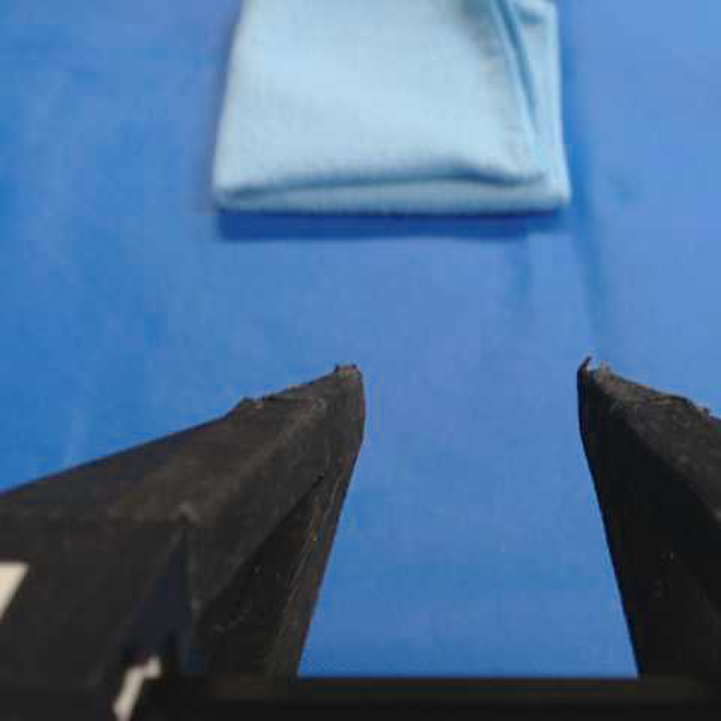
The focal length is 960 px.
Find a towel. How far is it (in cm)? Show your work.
Location: (368, 105)
Opposite edges: (224, 107), (559, 107)
Apparent size = 559 - 224 = 335 px
Actual size ≈ 14.9 cm
Distance = focal length × actual size / apparent size = 960 × 14.9 / 335 = 42.7 cm
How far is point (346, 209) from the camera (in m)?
0.394
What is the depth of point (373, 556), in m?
0.311
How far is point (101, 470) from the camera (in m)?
0.105
